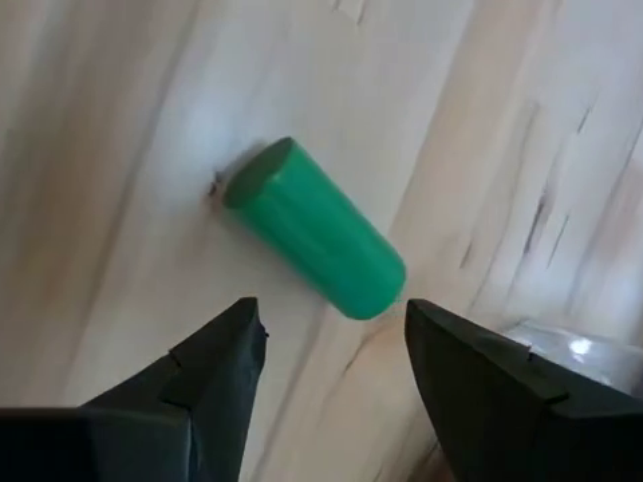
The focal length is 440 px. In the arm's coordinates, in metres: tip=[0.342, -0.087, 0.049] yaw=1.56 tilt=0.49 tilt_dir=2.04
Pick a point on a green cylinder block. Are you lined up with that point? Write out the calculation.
Green cylinder block: at (315, 251)
Going straight down, the gripper lands at: (266, 277)
Gap right in the picture ≈ 0.007 m
Gap up in the picture ≈ 0.012 m
Picture right, in the arm's axes = (cos(yaw), sin(yaw)) = (cos(1.56), sin(1.56)) = (0.011, 1.000)
Picture up, in the arm's axes = (-sin(yaw), cos(yaw)) = (-1.000, 0.011)
Move = gap right × picture right + gap up × picture up = 0.007 × (0.011, 1.000) + 0.012 × (-1.000, 0.011) = (-0.012, 0.007) m
New position = tip + move = (0.342, -0.087) + (-0.012, 0.007) = (0.330, -0.080) m
Length of the move = √((-0.012)² + 0.007²) = 0.014 m
Lined up (within 0.02 m)? 0.014 < 0.02, so yes
